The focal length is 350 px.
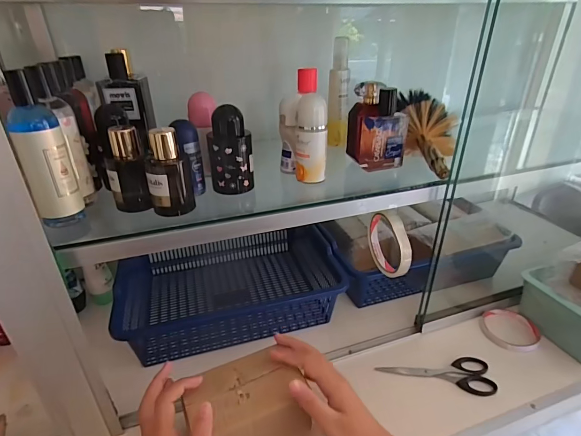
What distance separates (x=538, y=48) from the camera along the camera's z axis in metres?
0.787

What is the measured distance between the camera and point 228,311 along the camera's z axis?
24.07 inches

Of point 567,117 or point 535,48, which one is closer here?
point 535,48

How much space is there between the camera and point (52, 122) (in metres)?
0.337

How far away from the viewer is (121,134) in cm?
37.1

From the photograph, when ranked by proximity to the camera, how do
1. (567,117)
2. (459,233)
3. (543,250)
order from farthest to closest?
(567,117)
(543,250)
(459,233)

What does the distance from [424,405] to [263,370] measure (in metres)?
0.244

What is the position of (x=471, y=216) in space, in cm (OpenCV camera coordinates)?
(35.9, -0.3, 70.2)

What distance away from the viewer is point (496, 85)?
0.886 metres

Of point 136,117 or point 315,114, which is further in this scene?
point 136,117

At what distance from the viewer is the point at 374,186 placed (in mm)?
535

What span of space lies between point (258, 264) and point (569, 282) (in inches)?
21.13

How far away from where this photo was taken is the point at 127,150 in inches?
14.84

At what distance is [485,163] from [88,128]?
0.955 metres

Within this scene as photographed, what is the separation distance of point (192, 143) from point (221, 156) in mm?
36

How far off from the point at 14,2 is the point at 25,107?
0.252 metres

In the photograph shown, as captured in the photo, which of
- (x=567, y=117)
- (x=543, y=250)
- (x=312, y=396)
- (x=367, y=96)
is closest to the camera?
(x=312, y=396)

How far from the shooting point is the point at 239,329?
0.579 m

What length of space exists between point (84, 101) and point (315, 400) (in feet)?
1.443

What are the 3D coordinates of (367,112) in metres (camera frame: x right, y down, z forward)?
(0.105, -0.144, 0.483)

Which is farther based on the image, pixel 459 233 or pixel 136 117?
pixel 459 233

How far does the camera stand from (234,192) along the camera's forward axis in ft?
1.429

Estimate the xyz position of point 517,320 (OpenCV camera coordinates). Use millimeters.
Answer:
(372, 168, 579)
